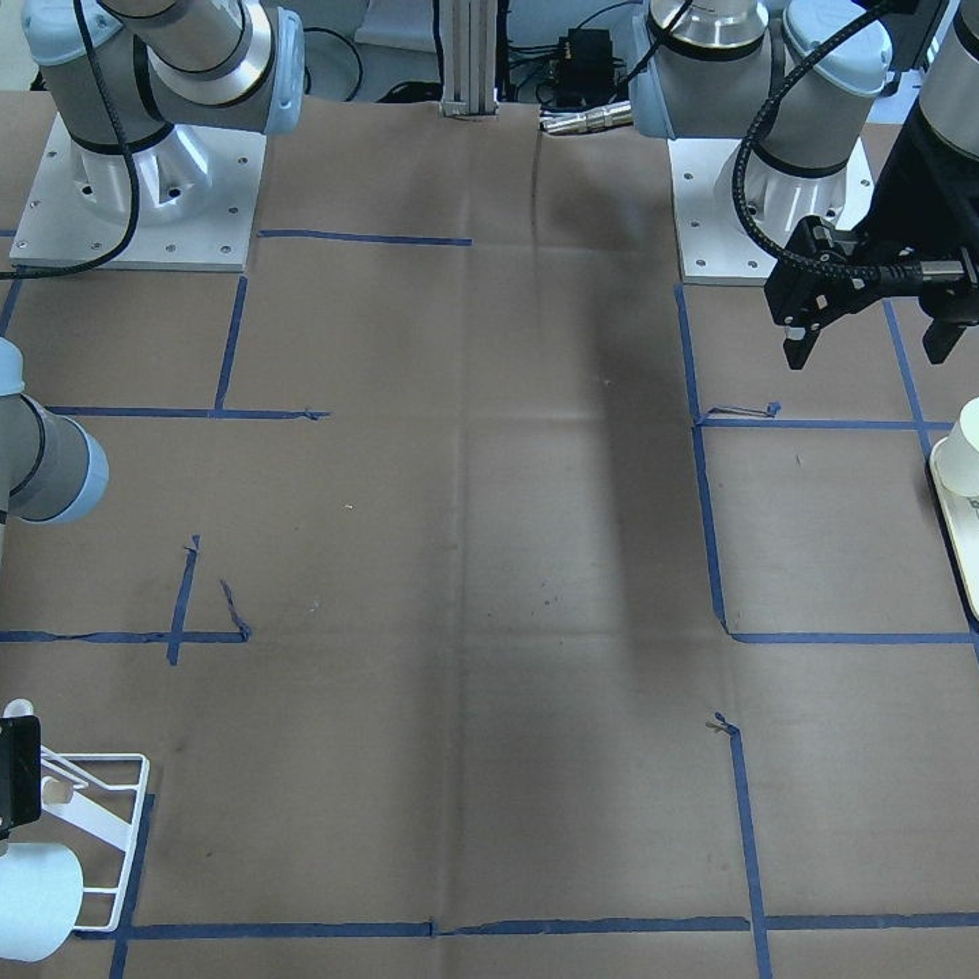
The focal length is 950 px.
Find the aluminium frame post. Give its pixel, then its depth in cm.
(468, 27), 109.0 cm
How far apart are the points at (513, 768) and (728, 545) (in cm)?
29.6
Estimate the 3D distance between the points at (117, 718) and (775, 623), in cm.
58.4
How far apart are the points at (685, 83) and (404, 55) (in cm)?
158.9
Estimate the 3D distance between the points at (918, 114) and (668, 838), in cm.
56.9
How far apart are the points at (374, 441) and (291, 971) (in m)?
0.48
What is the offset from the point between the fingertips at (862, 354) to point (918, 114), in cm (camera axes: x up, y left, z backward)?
9.1, 2.4, 14.7
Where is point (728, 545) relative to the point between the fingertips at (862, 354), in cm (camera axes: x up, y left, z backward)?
-13.7, 2.1, -31.5
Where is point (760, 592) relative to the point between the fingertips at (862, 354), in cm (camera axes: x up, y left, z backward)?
-17.9, -0.6, -29.4
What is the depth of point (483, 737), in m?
0.81
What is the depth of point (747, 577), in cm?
89.7
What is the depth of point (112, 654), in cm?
82.9
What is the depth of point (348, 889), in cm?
74.4
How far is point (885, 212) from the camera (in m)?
0.49
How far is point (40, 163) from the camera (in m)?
1.11
